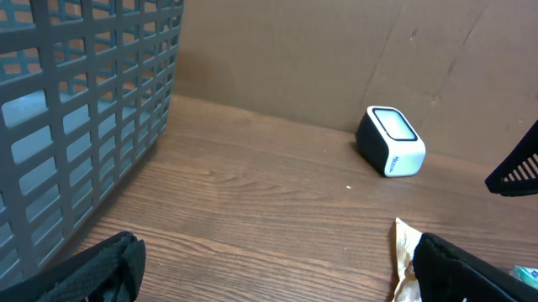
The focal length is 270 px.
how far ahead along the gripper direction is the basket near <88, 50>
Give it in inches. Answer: around 4.7 inches
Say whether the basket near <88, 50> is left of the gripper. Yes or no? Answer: yes
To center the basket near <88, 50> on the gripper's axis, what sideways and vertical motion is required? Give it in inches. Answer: left: 4.7 inches; up: 2.1 inches
